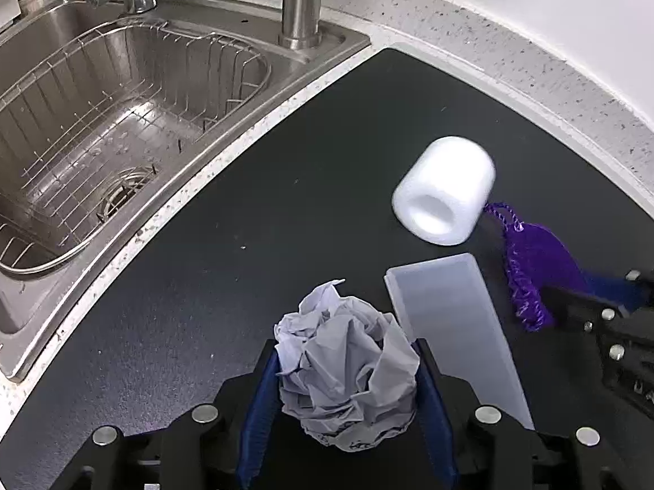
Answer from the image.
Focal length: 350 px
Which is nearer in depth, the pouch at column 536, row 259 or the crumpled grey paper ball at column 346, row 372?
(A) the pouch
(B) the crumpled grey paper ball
B
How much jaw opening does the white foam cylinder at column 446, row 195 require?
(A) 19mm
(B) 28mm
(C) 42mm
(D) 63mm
C
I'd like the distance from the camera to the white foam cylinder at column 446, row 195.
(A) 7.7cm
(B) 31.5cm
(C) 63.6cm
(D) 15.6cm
D
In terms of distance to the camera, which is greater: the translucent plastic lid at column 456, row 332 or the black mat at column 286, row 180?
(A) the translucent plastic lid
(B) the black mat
B
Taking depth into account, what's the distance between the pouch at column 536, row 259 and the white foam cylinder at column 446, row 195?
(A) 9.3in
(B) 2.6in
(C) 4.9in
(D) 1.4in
B
